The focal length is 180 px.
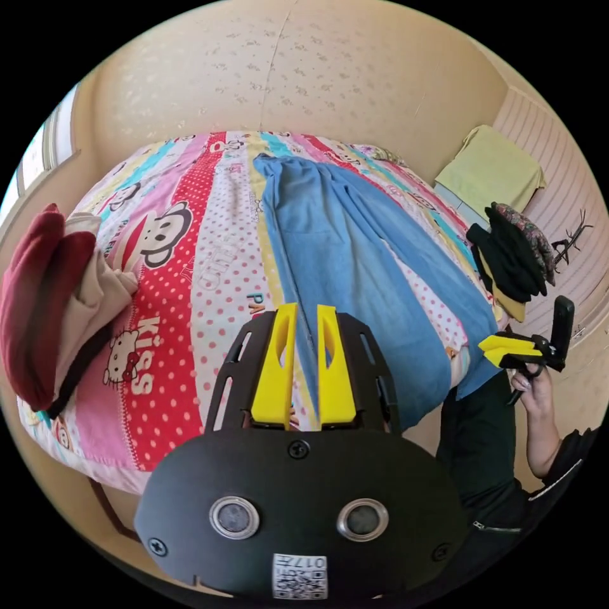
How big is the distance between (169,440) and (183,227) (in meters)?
0.452

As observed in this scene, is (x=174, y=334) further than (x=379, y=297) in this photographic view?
No

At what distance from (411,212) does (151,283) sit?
101.0cm

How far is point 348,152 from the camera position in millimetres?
1120

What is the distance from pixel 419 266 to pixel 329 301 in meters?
0.350

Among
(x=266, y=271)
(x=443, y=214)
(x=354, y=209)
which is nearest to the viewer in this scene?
(x=266, y=271)

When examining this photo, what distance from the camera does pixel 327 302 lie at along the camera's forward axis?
320 mm

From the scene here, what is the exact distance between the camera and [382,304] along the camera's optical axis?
348 mm

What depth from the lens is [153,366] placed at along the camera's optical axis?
0.202 metres

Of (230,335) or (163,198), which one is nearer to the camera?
(230,335)

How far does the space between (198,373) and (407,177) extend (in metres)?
1.900

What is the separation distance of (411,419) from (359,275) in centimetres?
31.2

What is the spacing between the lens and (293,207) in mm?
458

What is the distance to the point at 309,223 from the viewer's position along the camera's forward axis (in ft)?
1.421

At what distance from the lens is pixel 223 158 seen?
0.611 m

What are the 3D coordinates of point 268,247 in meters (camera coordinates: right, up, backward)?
(-0.085, 0.136, -0.368)

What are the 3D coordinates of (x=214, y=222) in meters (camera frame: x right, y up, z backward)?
(-0.232, 0.215, -0.376)

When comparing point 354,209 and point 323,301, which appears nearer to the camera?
point 323,301

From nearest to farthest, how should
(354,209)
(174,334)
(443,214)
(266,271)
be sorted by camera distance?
(174,334) < (266,271) < (354,209) < (443,214)

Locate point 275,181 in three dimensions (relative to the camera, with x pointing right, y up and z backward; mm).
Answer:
(-103, 408, -479)

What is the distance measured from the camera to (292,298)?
0.307m

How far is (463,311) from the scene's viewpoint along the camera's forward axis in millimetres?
419

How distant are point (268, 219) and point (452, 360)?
559 millimetres
